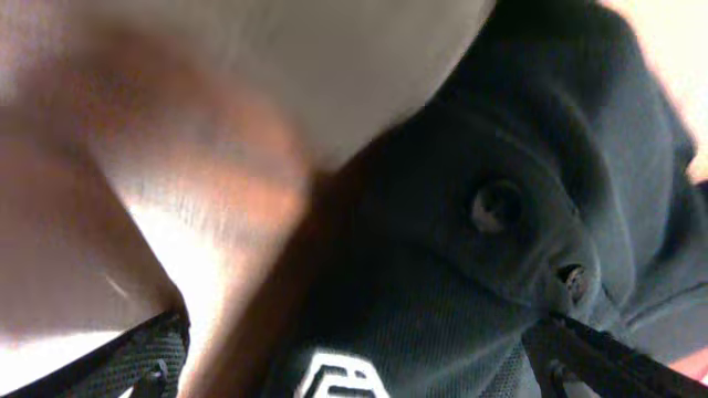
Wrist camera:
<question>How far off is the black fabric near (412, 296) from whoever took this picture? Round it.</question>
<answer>approximately 11 centimeters</answer>
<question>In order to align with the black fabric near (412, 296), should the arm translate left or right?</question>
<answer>right</answer>
